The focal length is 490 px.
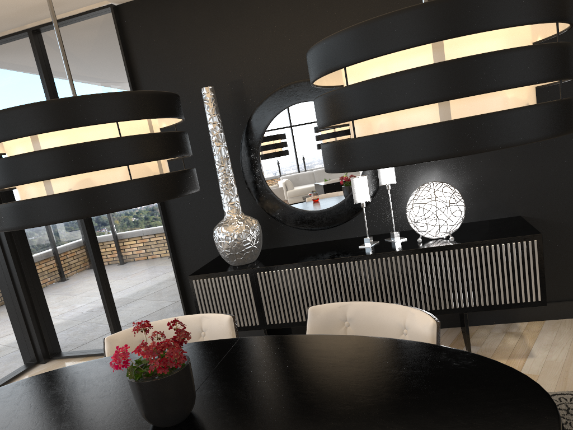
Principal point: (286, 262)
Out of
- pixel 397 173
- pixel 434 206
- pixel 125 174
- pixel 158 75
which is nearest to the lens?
pixel 125 174

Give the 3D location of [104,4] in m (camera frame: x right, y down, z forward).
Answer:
(-1.33, -1.88, 3.61)

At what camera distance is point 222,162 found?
3.33m

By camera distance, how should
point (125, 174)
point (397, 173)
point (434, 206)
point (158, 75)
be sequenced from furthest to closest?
point (158, 75)
point (397, 173)
point (434, 206)
point (125, 174)

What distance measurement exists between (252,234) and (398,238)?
0.99 meters

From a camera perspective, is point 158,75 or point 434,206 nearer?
point 434,206

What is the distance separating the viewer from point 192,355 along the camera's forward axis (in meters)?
1.96

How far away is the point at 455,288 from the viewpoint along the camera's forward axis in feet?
9.81

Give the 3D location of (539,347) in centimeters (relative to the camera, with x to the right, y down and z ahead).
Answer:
(160, 54, 312)

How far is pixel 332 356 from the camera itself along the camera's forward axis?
1.71 m

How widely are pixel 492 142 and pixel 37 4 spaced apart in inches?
141

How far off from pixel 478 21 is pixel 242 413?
44.7 inches

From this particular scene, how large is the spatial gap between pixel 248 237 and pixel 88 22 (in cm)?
209

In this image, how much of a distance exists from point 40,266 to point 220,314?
283 centimetres

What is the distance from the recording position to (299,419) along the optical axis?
1354mm

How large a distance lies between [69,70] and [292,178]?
2.45 m

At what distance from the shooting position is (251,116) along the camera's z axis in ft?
11.8

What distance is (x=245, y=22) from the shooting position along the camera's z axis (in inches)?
136

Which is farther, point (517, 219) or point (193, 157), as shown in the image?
point (193, 157)

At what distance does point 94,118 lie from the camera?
1087 mm

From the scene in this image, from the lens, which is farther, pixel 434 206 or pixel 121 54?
pixel 121 54

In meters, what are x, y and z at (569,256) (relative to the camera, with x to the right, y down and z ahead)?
(1.92, -0.04, 3.36)

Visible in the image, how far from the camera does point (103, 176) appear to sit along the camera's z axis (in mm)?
1176
